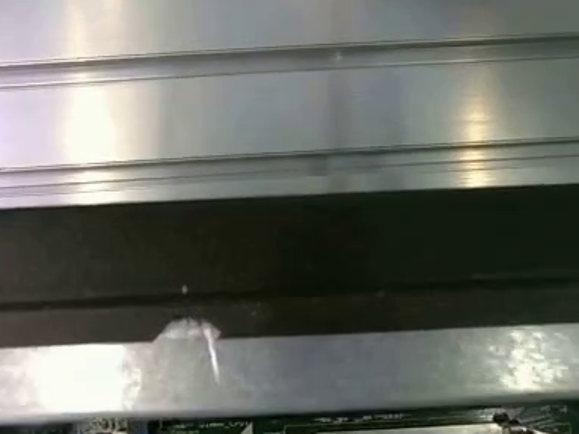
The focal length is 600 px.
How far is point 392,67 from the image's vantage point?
23.4cm

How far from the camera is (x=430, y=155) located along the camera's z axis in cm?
23.4

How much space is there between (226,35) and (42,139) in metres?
0.080

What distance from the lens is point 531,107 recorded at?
0.779 ft

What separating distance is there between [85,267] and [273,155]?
183 millimetres

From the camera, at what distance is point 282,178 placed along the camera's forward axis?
0.229m

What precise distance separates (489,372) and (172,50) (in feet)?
0.658

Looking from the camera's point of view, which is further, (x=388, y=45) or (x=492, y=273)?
(x=388, y=45)

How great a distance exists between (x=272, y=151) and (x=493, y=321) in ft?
0.596

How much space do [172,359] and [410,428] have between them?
0.168 metres

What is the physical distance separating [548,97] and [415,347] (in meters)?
0.214

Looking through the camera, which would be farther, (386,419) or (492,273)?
(386,419)

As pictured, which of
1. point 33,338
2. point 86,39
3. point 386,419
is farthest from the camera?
point 86,39

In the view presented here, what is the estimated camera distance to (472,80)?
0.236 m

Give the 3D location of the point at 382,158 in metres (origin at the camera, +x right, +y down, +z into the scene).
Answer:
(0.035, -0.022, 0.233)

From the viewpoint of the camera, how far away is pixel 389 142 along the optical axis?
0.766 feet

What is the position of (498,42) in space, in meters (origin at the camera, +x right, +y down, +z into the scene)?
(0.080, -0.066, 0.237)

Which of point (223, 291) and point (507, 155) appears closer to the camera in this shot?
point (223, 291)

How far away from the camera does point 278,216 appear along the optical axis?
2.04 inches

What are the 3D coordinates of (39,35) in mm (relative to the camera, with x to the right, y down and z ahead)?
(-94, -68, 223)

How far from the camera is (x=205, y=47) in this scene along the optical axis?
0.748ft

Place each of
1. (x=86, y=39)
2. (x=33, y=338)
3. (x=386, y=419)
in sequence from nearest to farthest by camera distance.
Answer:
(x=33, y=338) → (x=386, y=419) → (x=86, y=39)

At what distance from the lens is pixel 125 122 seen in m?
0.226
